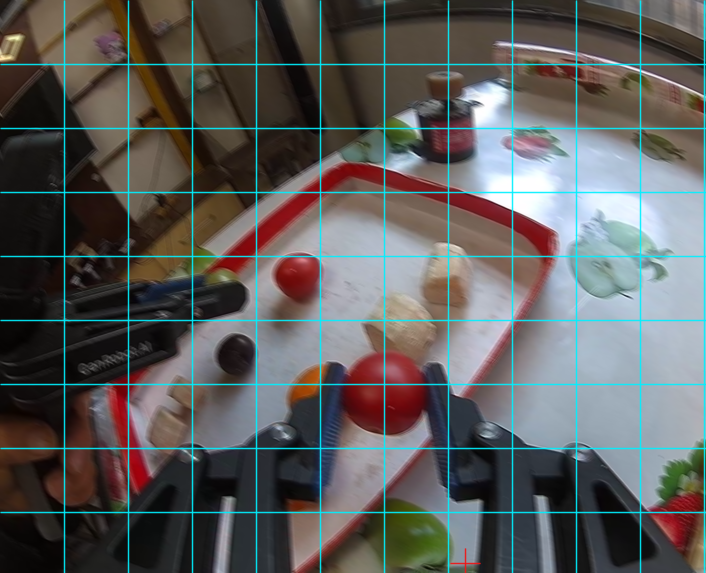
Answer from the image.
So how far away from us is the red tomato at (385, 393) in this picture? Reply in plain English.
The camera sees the red tomato at (385, 393) at a depth of 10.0 cm.
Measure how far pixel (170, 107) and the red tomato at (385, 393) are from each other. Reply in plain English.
The estimated distance from the red tomato at (385, 393) to pixel (170, 107) is 200.2 cm.
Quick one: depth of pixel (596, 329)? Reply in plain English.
Pixel (596, 329) is at a depth of 14.6 cm.
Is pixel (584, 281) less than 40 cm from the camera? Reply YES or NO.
YES
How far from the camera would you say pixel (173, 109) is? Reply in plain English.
Pixel (173, 109) lies at roughly 140.2 cm from the camera.
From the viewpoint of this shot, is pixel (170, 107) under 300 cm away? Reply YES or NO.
YES
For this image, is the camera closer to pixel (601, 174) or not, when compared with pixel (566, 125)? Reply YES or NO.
YES
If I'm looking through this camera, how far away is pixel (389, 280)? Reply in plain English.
The camera is separated from pixel (389, 280) by 21.3 cm.
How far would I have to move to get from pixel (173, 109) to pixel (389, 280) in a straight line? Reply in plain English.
Between pixel (173, 109) and pixel (389, 280), the distance is 191.4 cm.
